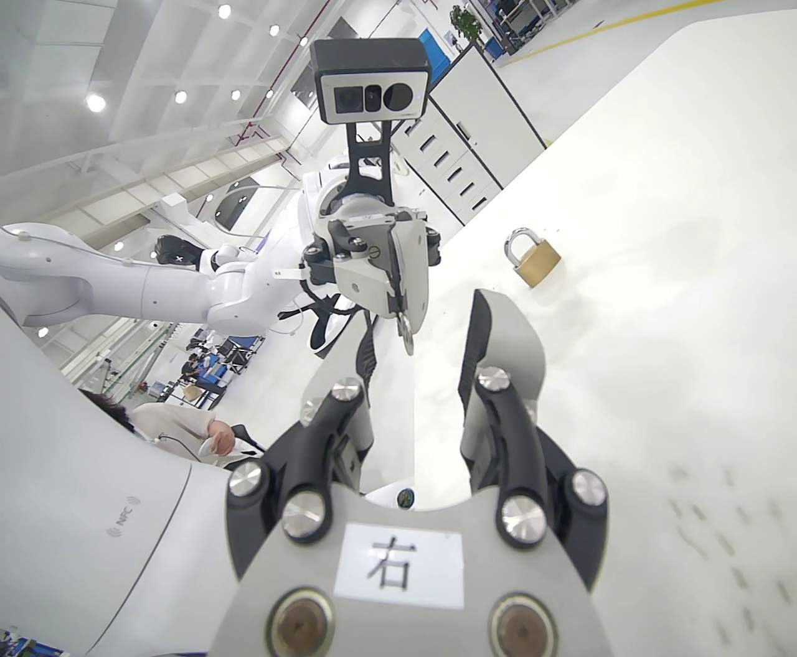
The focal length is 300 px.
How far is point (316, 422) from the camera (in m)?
0.080
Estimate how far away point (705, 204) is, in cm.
21.5
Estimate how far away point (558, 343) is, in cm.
25.3
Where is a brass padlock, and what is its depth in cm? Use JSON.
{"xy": [540, 259], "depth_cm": 30.9}
